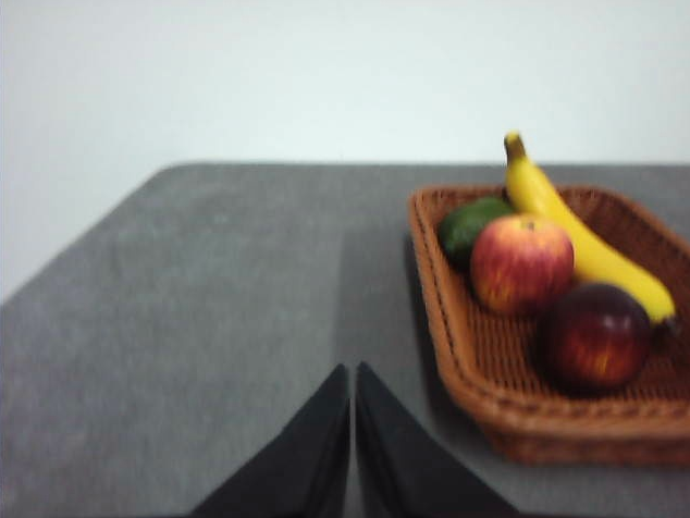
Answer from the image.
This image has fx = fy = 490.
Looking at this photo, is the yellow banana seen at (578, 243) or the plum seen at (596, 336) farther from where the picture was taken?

the yellow banana

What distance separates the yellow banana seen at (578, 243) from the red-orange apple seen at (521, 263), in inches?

about 3.1 in

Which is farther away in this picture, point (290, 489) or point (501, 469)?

point (501, 469)

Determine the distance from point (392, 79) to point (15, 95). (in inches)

about 20.8 in

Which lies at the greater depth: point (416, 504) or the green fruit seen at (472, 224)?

the green fruit seen at (472, 224)

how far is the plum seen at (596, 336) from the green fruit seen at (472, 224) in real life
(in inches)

about 6.1 in

